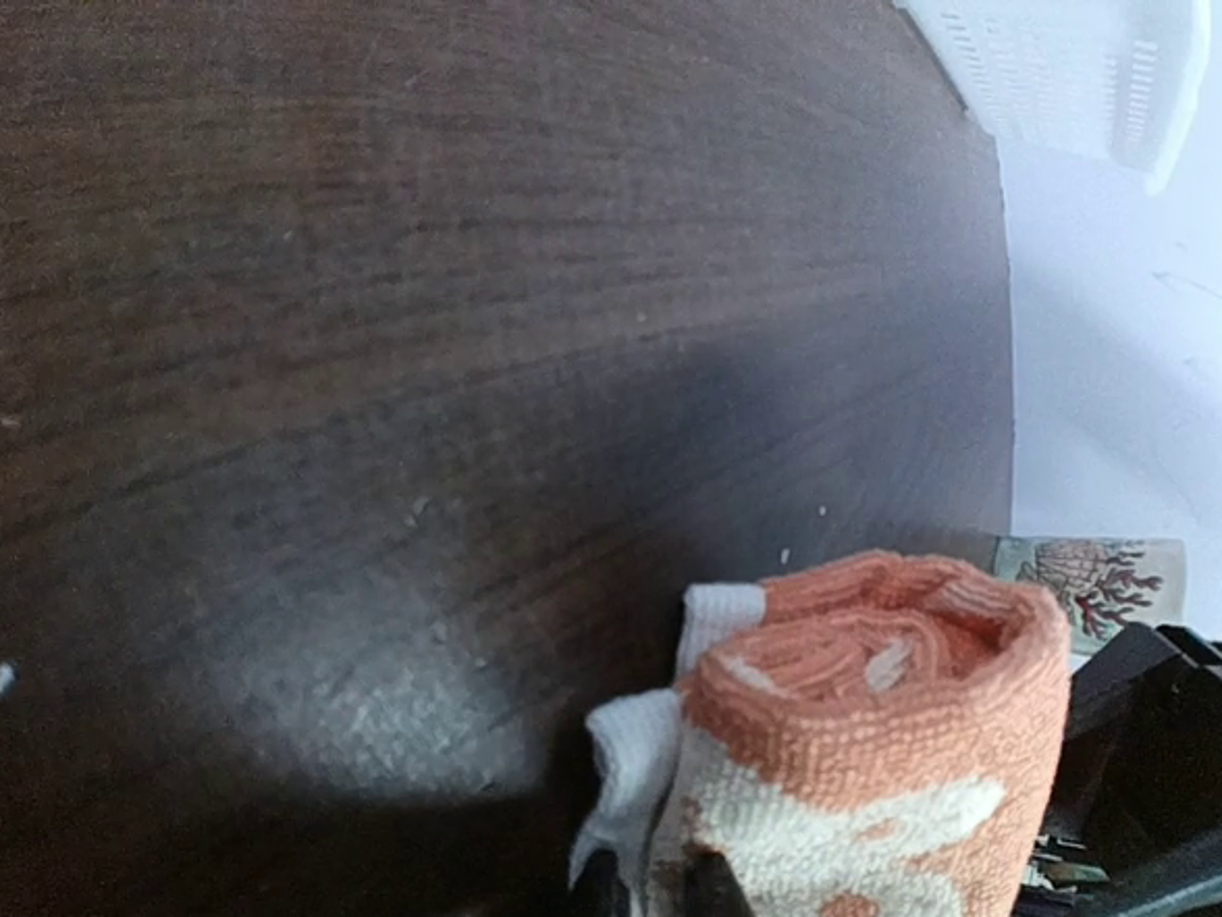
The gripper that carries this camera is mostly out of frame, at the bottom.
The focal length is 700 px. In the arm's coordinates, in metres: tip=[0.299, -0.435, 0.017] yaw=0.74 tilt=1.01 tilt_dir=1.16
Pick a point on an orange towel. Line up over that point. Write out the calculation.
Orange towel: pixel (871, 737)
Where the gripper would land: (654, 883)
Error right in the image ≈ 0.006 m
Error up in the image ≈ 0.027 m
Image right, in the arm's axes = (cos(yaw), sin(yaw)) = (cos(0.74), sin(0.74)) = (0.738, 0.674)
Image up, in the arm's axes = (-sin(yaw), cos(yaw)) = (-0.674, 0.738)
Move = error right * image right + error up * image up = 0.006 * (0.738, 0.674) + 0.027 * (-0.674, 0.738) = (-0.014, 0.024) m
New position = tip + move = (0.299, -0.435) + (-0.014, 0.024) = (0.285, -0.411) m
Length of the move = sqrt((-0.014)^2 + 0.024^2) = 0.028 m
Lined up before the move (within 0.02 m)? 0.028 >= 0.02, so no
